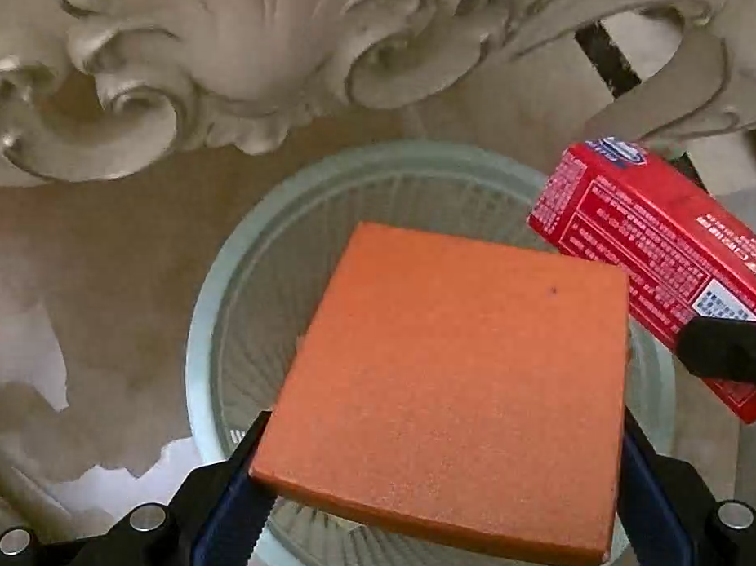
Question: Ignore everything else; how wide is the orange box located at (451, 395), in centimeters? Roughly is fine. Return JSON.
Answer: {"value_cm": 7}

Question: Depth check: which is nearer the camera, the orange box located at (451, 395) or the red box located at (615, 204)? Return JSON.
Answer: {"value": "orange box"}

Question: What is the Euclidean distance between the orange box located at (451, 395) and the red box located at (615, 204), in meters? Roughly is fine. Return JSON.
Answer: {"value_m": 0.09}

